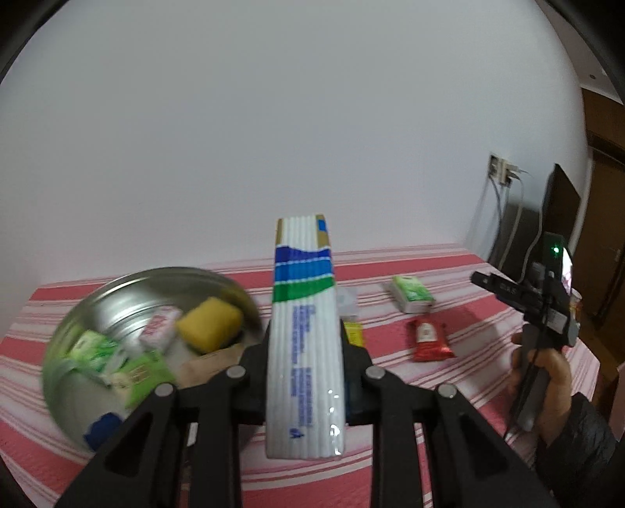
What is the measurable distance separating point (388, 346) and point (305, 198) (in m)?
0.276

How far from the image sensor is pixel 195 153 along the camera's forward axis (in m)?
0.306

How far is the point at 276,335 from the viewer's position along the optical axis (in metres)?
0.088

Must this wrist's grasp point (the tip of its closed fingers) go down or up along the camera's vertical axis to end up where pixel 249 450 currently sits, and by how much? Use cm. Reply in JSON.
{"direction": "down", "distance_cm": 12.9}

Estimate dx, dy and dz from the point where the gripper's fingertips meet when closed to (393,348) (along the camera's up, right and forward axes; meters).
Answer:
(-0.072, 0.109, 0.153)

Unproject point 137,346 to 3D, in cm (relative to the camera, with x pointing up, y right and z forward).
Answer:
(-9.9, -21.0, 23.0)

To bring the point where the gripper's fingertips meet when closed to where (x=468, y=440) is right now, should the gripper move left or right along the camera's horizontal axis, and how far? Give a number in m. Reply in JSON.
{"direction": "right", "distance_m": 0.051}

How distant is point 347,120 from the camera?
36.1 centimetres

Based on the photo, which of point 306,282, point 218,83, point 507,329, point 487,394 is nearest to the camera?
point 306,282

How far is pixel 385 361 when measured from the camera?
0.266 m

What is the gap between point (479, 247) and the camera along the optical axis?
28.09 inches

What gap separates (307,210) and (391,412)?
39.2cm

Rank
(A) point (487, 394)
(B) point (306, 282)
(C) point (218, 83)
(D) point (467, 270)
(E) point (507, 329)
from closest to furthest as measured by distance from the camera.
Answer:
(B) point (306, 282), (A) point (487, 394), (C) point (218, 83), (E) point (507, 329), (D) point (467, 270)

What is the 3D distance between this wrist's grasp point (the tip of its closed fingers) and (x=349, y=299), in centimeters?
21.6

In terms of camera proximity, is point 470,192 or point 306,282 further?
point 470,192

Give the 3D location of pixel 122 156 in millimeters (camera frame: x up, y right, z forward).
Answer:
(166, -284, 258)

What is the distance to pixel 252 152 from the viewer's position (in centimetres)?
33.9

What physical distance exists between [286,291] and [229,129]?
1.038 feet

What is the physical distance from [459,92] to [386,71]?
0.245 meters

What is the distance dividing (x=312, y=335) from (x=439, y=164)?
0.564 meters

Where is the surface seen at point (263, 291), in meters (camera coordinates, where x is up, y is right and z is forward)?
(-0.041, -0.070, 0.376)

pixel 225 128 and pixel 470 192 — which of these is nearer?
pixel 225 128

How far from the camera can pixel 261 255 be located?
1.431 feet

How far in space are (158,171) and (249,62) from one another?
21.5 centimetres

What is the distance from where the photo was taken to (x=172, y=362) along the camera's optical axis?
0.231 m

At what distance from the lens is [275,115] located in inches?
12.56

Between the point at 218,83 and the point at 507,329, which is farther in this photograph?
the point at 507,329
